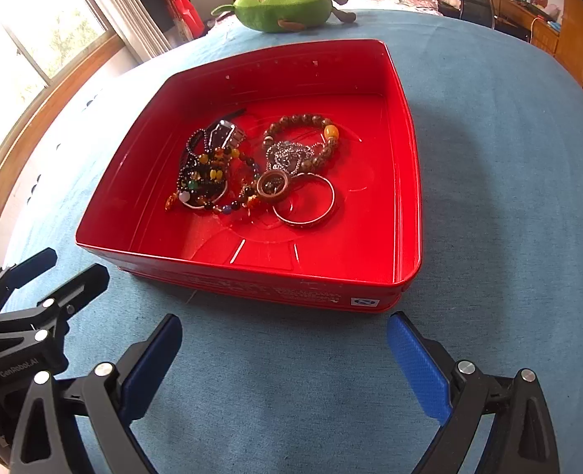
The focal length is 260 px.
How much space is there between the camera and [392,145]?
201mm

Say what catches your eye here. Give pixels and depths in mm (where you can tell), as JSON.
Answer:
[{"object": "silver bangle", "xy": [304, 202]}, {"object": "red tin", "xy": [241, 275], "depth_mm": 118}]

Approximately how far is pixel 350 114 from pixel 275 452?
29.4cm

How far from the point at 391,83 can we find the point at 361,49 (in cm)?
5.5

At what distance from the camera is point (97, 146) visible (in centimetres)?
35.8

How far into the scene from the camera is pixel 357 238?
177mm

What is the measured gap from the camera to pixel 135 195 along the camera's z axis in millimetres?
223

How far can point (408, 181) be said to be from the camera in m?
0.135

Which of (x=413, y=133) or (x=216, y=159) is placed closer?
(x=413, y=133)

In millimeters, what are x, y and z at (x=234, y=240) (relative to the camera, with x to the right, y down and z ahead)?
(-45, 3, 198)

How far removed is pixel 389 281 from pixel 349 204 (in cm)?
6.5

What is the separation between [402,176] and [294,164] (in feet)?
0.285

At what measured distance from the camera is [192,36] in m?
1.567

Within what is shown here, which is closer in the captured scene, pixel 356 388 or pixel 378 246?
pixel 356 388

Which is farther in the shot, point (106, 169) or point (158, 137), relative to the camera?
point (158, 137)

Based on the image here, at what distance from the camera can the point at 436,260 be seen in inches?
6.18

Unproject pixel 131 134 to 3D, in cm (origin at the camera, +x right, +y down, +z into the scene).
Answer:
(-16.1, -10.5, 20.8)

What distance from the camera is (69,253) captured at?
25.2 cm
